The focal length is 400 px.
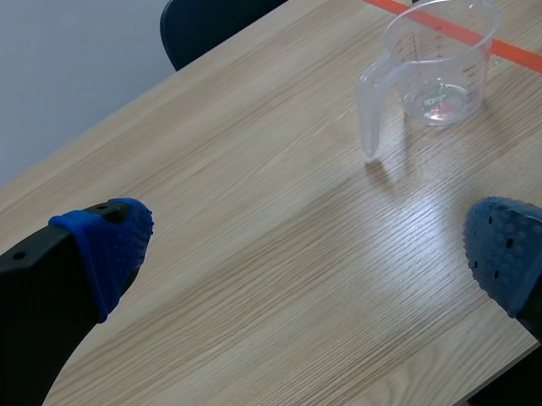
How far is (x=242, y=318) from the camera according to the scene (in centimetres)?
33.2

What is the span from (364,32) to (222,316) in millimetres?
405

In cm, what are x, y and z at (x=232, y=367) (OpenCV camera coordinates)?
(-3.0, 12.8, 31.0)

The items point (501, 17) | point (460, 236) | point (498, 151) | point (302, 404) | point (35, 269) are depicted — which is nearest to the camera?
point (35, 269)

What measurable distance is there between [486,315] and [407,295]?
53 millimetres

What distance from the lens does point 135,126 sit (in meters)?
0.588

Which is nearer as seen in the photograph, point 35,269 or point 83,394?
point 35,269

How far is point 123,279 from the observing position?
101 millimetres

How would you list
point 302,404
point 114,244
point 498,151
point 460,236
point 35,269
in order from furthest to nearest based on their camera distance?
1. point 498,151
2. point 460,236
3. point 302,404
4. point 114,244
5. point 35,269

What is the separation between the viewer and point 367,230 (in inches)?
13.35

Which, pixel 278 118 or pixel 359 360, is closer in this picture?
pixel 359 360

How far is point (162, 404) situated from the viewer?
0.312 metres

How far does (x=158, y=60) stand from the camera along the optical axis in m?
1.049

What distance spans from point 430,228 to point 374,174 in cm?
7.9

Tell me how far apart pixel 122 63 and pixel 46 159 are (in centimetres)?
39.4

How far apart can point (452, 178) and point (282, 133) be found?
0.642ft

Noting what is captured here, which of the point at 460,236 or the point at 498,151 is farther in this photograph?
the point at 498,151

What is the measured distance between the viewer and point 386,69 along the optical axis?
13.18 inches

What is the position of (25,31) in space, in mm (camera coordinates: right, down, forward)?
(-443, -310, 710)

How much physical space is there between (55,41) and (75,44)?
0.047 meters

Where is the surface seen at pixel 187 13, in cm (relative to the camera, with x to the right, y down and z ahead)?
(-13.7, -31.2, 64.7)

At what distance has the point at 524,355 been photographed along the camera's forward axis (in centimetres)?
24.3

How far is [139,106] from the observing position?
622 millimetres
